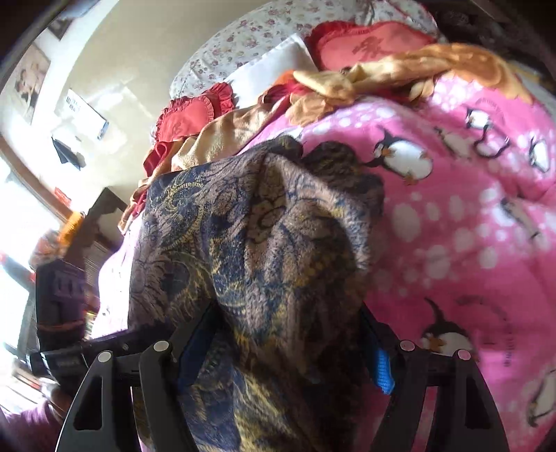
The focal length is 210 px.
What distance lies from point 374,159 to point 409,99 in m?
0.223

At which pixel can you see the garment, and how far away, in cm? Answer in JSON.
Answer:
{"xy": [264, 250], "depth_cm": 9.9}

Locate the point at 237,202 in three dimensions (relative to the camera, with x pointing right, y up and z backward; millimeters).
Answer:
(-24, 25, -119)

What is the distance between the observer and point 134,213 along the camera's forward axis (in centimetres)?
37.4

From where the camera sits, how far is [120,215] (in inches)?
63.00

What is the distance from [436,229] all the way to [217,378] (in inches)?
6.34

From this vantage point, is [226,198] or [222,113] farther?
[222,113]

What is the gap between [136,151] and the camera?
3.766ft

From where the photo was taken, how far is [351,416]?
0.280ft

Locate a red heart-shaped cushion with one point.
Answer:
[365, 45]

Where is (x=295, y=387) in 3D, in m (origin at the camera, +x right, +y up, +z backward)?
(0.007, -0.061, -0.079)

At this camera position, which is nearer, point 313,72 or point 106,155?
point 313,72

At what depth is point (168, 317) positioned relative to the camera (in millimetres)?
141

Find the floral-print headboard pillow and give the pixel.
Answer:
(243, 38)

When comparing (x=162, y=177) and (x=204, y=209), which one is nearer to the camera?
(x=204, y=209)

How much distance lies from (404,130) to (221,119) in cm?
27.8

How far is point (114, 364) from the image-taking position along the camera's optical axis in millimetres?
62

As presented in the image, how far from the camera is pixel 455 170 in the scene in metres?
0.104

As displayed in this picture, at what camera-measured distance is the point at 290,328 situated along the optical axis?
0.081m

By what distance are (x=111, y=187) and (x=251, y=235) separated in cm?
198.1
